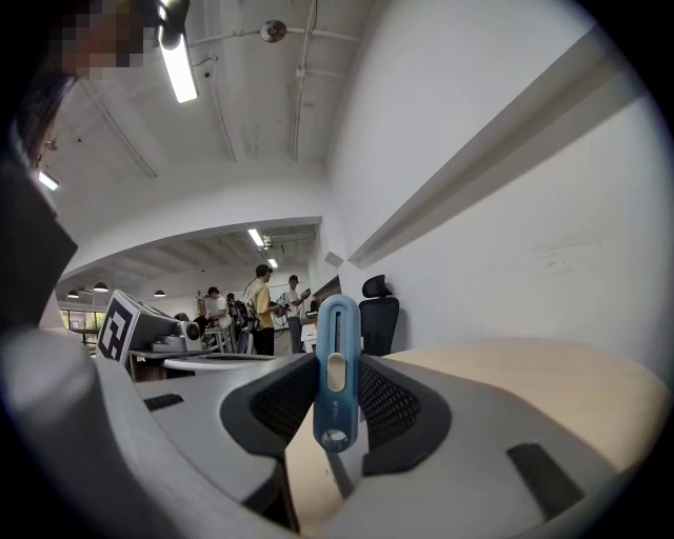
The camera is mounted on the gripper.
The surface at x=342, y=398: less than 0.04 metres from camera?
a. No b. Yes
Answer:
a. No
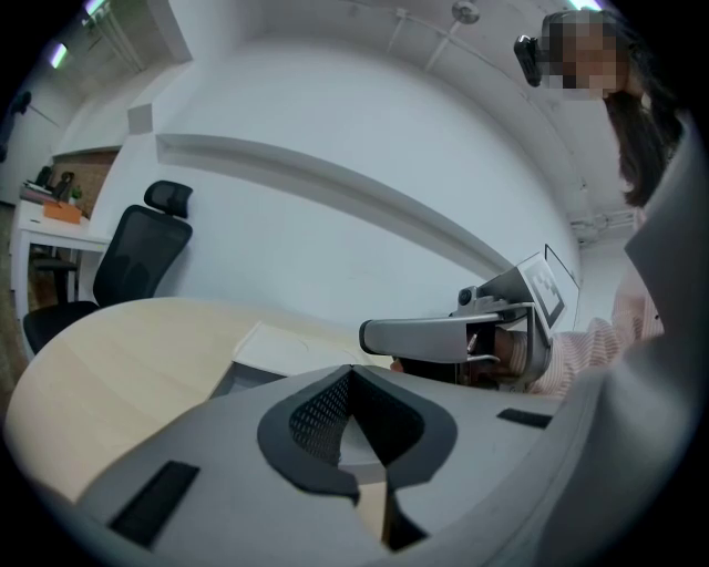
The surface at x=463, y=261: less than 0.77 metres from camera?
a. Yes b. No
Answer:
b. No
